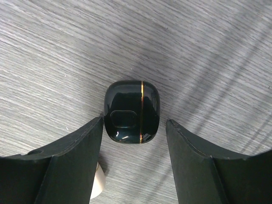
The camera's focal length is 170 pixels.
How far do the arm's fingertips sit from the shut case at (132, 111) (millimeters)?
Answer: 27
